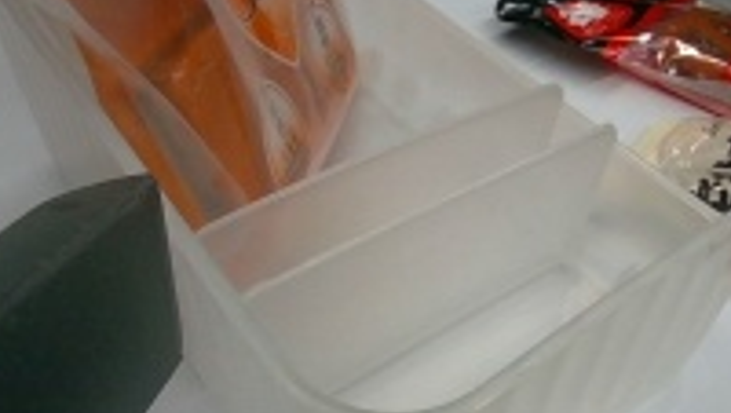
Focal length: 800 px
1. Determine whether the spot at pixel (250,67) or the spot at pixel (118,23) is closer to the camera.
the spot at pixel (118,23)
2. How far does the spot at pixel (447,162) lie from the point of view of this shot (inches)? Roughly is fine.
approximately 9 inches
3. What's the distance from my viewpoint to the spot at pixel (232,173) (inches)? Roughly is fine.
approximately 8 inches
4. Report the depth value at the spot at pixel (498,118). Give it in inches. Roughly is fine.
approximately 9 inches
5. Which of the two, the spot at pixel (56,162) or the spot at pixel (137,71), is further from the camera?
the spot at pixel (56,162)
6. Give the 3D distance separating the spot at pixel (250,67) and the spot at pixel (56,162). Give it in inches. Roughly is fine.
approximately 4 inches
